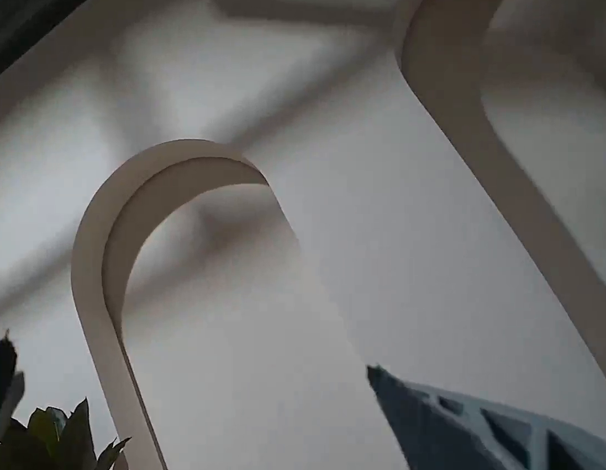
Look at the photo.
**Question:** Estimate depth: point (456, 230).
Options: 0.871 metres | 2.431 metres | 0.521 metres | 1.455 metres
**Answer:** 1.455 metres

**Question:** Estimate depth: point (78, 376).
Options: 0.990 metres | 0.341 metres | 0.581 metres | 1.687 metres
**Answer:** 1.687 metres

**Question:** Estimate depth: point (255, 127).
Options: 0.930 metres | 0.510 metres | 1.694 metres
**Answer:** 1.694 metres

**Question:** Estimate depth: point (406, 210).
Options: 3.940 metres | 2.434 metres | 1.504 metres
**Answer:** 1.504 metres

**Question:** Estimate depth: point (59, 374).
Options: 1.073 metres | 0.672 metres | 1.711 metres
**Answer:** 1.711 metres

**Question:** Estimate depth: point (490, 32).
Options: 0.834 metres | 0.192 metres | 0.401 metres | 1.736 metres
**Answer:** 1.736 metres

